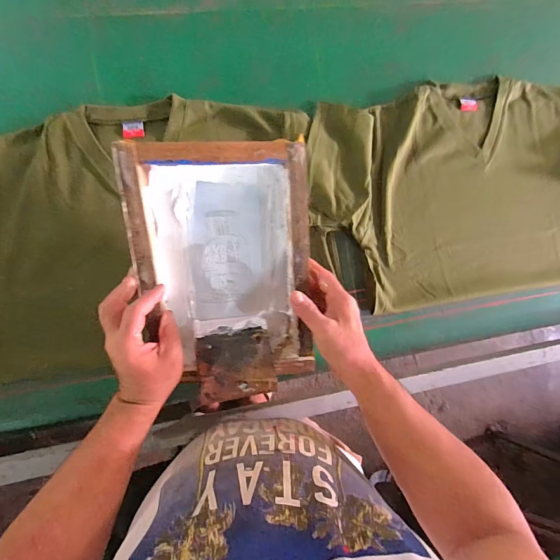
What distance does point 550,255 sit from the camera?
659 millimetres

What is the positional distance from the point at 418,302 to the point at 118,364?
1.503 ft

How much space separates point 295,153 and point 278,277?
0.167 metres

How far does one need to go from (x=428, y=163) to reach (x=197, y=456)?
1.883 ft

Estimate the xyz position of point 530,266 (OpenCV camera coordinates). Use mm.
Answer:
(438, -22, 652)

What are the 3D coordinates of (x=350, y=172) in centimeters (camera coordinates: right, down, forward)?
(11.1, -16.7, 59.6)

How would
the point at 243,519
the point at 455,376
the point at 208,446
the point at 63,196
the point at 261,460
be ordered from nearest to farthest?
the point at 243,519, the point at 261,460, the point at 208,446, the point at 63,196, the point at 455,376

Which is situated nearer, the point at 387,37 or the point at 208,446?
the point at 208,446

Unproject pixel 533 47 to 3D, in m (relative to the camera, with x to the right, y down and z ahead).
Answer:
(0.472, -0.431, 0.725)

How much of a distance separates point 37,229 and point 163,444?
365 mm

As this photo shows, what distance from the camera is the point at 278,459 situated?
374mm

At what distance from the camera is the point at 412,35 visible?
2.221 ft

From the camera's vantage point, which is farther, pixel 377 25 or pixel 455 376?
pixel 377 25

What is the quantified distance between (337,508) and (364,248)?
0.385 m

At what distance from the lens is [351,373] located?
445mm

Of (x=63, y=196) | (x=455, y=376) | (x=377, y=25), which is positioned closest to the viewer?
(x=63, y=196)

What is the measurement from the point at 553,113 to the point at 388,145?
328mm

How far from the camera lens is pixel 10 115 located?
522mm

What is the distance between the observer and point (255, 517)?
0.999ft

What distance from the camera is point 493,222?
0.648 metres

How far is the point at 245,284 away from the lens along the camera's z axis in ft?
1.718

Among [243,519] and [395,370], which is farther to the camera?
[395,370]

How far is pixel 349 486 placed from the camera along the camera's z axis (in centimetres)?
36.4
